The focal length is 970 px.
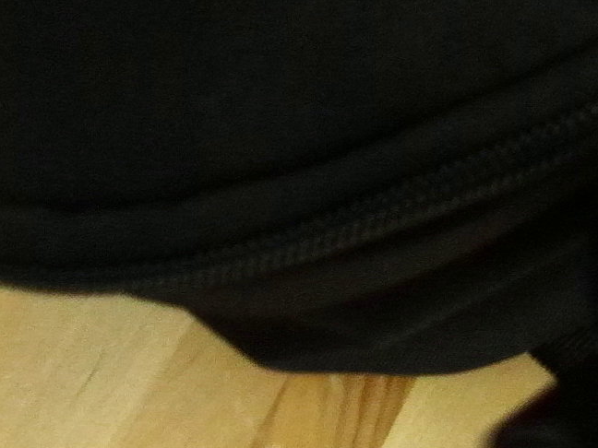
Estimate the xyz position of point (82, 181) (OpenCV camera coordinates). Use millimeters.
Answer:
(-27, -6, 128)

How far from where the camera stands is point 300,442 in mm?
238

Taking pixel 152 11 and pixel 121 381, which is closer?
pixel 152 11

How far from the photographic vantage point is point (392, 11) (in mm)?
109

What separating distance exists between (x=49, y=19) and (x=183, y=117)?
0.071 ft

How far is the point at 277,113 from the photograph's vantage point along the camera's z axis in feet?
0.38

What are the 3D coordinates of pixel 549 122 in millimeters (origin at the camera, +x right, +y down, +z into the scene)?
(28, -11, 106)

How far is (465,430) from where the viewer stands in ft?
0.75

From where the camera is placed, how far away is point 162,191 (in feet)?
0.41

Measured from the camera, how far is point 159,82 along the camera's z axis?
122 mm

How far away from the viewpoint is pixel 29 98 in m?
0.13

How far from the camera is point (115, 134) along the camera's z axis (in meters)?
0.12

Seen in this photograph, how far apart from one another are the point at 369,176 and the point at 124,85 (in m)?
0.03

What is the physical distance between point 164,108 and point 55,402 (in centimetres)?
15.0

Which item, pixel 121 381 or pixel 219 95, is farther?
pixel 121 381

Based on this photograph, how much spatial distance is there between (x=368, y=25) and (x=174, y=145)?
29 millimetres

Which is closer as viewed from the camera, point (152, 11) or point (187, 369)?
point (152, 11)

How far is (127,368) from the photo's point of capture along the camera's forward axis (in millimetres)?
252

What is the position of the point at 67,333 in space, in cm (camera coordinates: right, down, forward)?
(-5.7, 2.7, 25.8)
